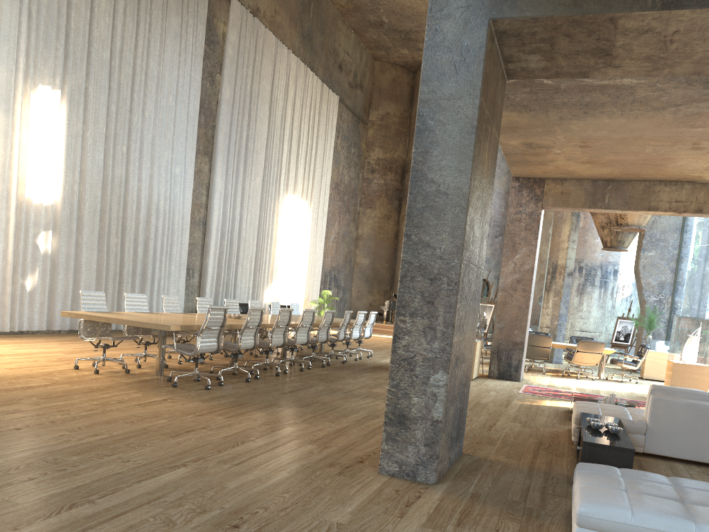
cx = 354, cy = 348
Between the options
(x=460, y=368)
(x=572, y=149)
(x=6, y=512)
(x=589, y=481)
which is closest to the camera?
(x=6, y=512)

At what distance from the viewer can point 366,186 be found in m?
26.8

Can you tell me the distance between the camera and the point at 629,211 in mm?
10954

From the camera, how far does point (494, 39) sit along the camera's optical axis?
4.39 meters

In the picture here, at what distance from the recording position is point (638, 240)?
1761 centimetres

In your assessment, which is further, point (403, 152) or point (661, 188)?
point (403, 152)

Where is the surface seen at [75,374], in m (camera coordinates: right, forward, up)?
(-3.44, 7.50, -0.32)

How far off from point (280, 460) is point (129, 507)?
4.64 ft

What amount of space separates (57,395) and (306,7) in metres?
18.0

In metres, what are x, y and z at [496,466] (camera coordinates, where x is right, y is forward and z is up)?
(1.20, 5.12, -0.99)

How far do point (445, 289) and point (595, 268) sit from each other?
21.3 meters

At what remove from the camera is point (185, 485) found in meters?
3.85

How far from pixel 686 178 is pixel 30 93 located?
1127 cm

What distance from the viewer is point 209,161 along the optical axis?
625 inches

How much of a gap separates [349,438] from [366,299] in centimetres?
2200

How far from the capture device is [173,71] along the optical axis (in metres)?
13.9

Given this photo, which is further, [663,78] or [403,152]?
[403,152]

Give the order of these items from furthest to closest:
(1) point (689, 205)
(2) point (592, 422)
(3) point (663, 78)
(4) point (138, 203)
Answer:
(4) point (138, 203), (1) point (689, 205), (3) point (663, 78), (2) point (592, 422)

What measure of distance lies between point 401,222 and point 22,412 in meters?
23.5

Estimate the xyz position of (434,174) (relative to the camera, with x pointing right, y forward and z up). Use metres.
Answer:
(0.57, 4.32, 1.23)

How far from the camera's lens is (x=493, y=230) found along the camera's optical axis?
1007 inches

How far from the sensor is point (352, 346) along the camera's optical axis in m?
16.2

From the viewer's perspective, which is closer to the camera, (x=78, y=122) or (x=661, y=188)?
(x=661, y=188)
